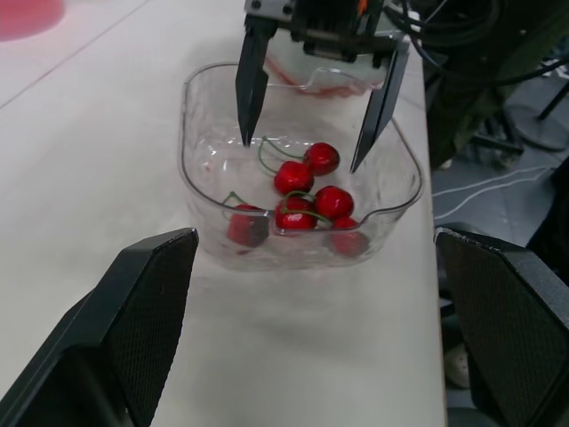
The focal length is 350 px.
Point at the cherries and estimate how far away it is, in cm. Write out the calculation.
Pixel: (295, 177)
Edge pixels: (274, 178), (313, 178)
Apparent size = 313 - 274 = 39 px
Physical size ≈ 3.1 cm
Depth = focal length * physical size / apparent size = 350 * 3.1 / 39 = 27.8 cm
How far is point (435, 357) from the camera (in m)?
0.223
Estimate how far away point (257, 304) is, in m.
0.225
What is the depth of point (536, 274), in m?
0.068
